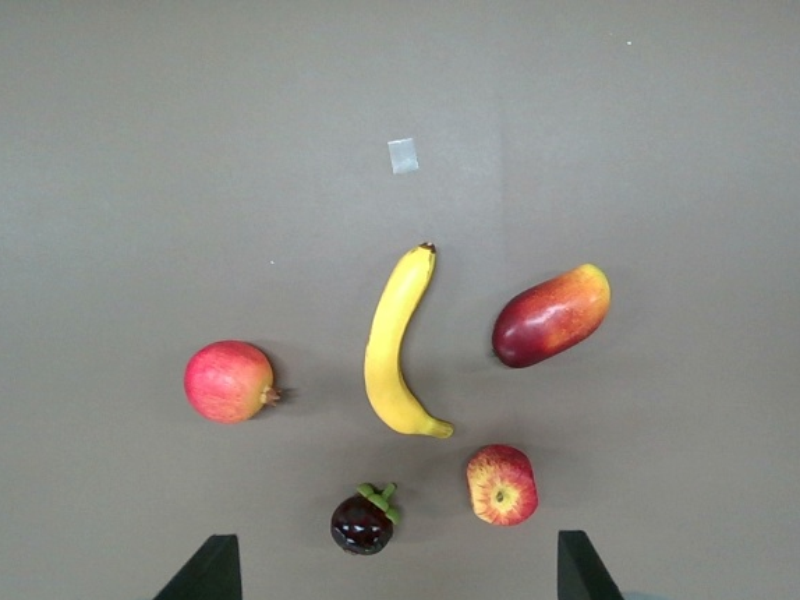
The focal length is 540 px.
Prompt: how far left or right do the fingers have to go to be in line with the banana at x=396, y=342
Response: Roughly 2.7cm to the left for the banana at x=396, y=342.

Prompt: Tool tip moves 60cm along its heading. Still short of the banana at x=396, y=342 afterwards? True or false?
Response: False

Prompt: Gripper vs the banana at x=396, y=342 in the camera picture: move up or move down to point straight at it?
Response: It's up.

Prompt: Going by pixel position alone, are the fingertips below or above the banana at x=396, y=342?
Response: In the picture, the fingertips are below the banana at x=396, y=342.

